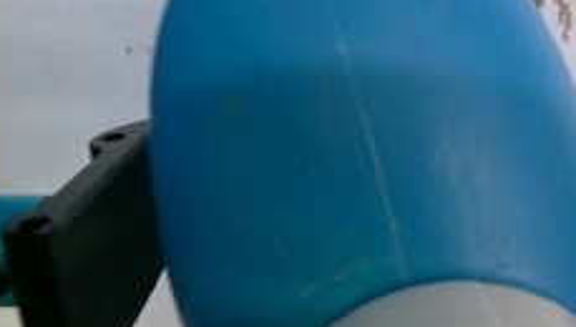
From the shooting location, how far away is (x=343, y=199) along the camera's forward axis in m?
0.070

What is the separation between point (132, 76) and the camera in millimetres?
217

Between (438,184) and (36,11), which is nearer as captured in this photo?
(438,184)

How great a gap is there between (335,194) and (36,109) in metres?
0.186

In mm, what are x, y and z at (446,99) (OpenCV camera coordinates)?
(21, -9, 72)

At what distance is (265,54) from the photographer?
0.077 meters

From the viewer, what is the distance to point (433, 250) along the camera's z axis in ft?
0.216

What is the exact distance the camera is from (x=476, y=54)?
7.4cm

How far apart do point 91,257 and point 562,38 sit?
0.196m

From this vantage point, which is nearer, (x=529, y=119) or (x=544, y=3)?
(x=529, y=119)

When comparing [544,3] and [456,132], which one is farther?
[544,3]

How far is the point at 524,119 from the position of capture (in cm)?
7.3

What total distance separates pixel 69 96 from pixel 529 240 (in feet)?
0.639

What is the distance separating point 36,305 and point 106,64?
0.155m

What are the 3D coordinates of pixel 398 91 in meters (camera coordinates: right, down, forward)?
(0.015, -0.010, 0.072)

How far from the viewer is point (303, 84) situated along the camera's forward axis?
75 millimetres

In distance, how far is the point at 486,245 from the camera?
66 mm

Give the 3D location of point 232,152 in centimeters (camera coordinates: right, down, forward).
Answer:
(-0.7, -0.2, 7.6)

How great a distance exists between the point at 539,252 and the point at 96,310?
0.204 feet

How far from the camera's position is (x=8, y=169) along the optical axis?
0.232m
